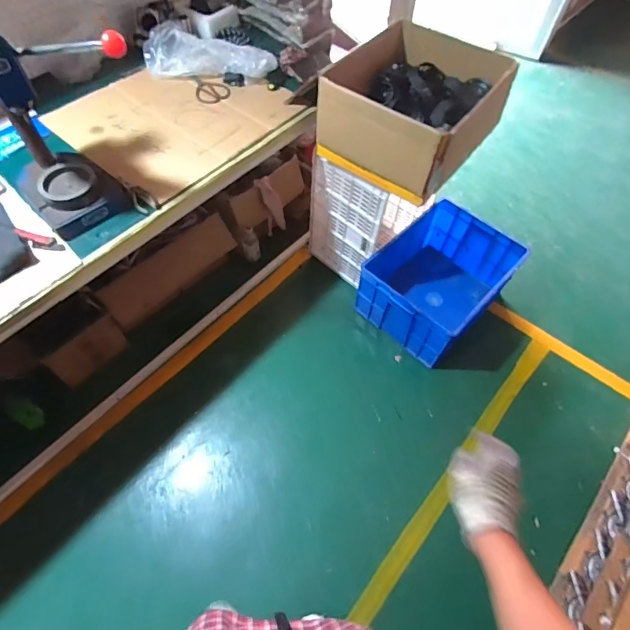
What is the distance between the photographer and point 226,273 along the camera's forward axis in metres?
1.799

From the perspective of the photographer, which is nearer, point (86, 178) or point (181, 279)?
point (86, 178)

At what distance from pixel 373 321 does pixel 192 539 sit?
0.998 metres

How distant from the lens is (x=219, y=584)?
1.251m

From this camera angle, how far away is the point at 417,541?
1.251 metres

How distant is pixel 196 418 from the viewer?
4.900 ft

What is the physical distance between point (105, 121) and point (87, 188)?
14.78 inches

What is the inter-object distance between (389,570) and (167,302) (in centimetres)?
124.5

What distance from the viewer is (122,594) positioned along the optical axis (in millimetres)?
1204

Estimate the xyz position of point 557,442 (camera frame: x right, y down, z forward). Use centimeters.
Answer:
(84.3, 44.4, 144.8)

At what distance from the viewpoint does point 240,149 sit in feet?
3.886

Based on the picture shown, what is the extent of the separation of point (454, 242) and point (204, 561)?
1.549 metres

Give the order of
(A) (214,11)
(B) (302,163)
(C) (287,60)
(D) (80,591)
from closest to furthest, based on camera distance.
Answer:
(D) (80,591) → (C) (287,60) → (A) (214,11) → (B) (302,163)

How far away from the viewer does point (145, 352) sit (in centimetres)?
170.4

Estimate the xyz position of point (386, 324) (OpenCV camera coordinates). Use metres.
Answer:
(0.280, 0.037, 1.633)

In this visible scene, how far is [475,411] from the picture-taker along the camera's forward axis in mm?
1489

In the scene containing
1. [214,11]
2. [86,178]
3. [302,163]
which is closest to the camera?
[86,178]

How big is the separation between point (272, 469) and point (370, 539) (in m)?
0.377

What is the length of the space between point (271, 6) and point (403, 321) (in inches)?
46.12

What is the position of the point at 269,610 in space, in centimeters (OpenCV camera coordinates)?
(-13.5, 87.2, 123.0)

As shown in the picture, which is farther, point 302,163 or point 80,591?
point 302,163

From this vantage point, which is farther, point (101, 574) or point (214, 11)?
point (214, 11)

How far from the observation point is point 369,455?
4.622 feet
